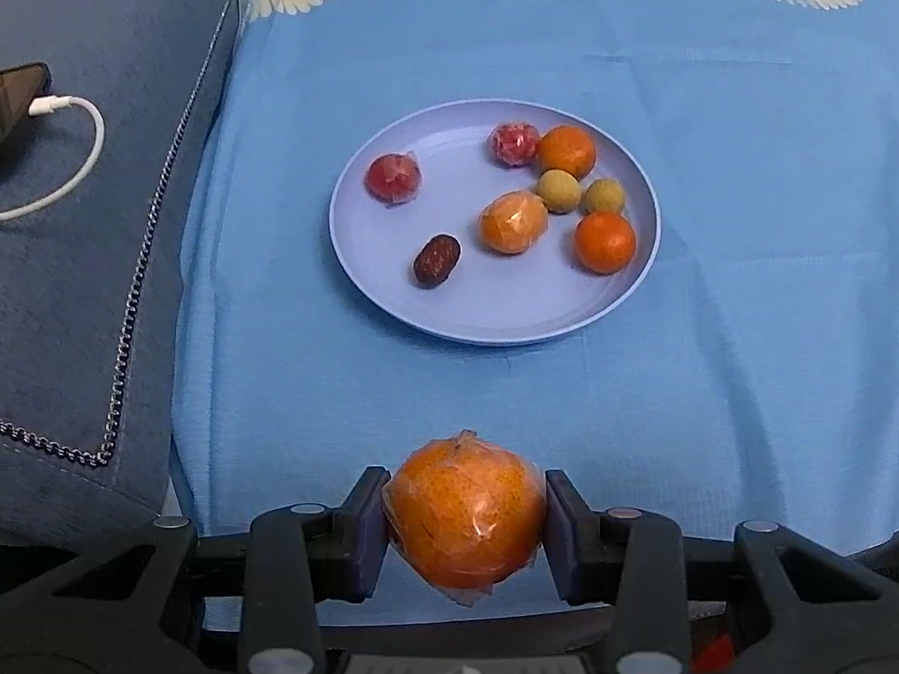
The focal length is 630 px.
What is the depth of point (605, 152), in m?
0.397
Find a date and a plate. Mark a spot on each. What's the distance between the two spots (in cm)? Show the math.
Date: at (438, 257), depth: about 35.4 cm
Plate: at (540, 295), depth: about 35.8 cm
Gap in the image plane: about 6.2 cm
Depth gap = 35.8 - 35.4 = 0.4 cm
Straight-line distance = sqrt(gap in the image plane^2 + depth gap^2) = sqrt(6.2^2 + 0.4^2) = 6.2 cm
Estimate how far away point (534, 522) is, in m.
0.129
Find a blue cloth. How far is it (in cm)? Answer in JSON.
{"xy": [877, 185], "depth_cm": 40.4}
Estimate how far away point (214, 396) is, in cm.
32.1
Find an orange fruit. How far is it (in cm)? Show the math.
Location: (606, 241)
Edge pixels: (605, 211), (605, 274)
Span in pixels = 274 - 211 = 63 px
Actual span: about 3.7 cm
Depth = focal length * actual span / span in pixels = 630 * 3.7 / 63 = 37.0 cm
